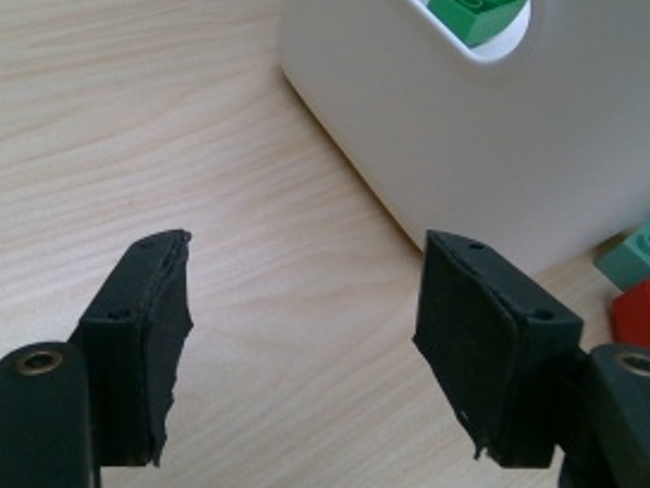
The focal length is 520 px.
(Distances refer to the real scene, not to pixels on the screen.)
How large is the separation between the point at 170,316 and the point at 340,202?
6.11 inches

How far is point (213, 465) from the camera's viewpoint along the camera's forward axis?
157 mm

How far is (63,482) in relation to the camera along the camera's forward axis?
0.047 metres

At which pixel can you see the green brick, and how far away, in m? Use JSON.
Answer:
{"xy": [474, 8], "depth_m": 0.292}

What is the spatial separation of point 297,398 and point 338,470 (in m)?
0.026

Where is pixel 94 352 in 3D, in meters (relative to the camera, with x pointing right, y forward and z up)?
(-0.032, 0.068, -0.015)

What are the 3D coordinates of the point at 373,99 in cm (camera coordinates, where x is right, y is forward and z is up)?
(1.8, 20.1, 5.5)

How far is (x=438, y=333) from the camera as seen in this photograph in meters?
0.102

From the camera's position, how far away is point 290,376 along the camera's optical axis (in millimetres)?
180

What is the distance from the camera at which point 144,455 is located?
7.2 centimetres

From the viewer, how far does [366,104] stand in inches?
8.09

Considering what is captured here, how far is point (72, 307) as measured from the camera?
0.170 m

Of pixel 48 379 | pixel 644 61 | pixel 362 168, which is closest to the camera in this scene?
pixel 48 379

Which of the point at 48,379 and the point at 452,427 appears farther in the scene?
the point at 452,427

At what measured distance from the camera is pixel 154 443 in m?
0.073

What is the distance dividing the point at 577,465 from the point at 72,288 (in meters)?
0.159

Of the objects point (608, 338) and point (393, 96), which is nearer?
point (393, 96)
